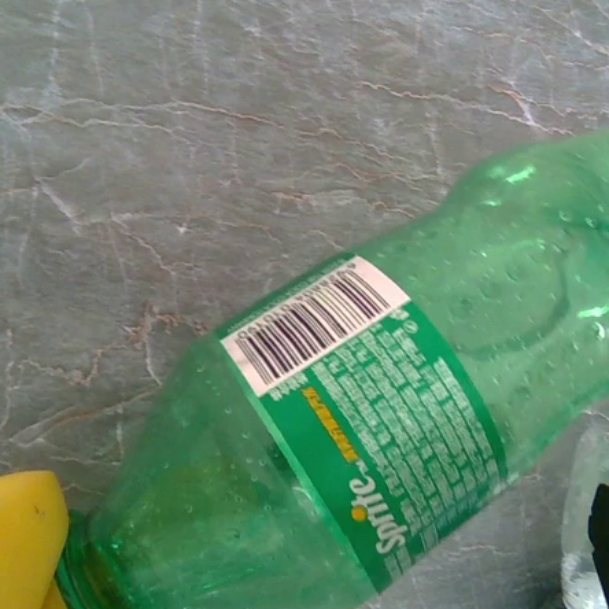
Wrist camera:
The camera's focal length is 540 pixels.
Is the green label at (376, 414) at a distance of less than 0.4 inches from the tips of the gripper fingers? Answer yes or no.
No.
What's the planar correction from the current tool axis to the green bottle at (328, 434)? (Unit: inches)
Right by 0.0 inches and up by 0.8 inches.
